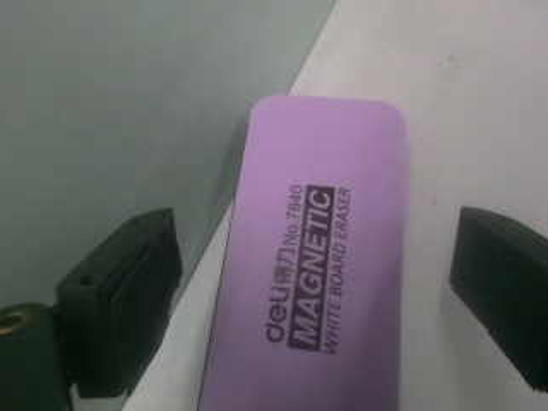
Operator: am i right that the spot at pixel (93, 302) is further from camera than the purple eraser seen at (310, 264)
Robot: no
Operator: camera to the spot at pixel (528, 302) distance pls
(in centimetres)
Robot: It's roughly 7.1 centimetres from the lens.
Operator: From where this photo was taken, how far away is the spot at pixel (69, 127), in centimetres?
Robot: Close to 8.5 centimetres.
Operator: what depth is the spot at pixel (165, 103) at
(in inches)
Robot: Roughly 4.2 inches from the viewpoint.
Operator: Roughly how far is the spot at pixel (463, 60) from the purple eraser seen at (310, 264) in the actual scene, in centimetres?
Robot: I'd say 11.7 centimetres.
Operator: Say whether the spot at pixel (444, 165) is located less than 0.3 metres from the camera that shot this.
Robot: yes
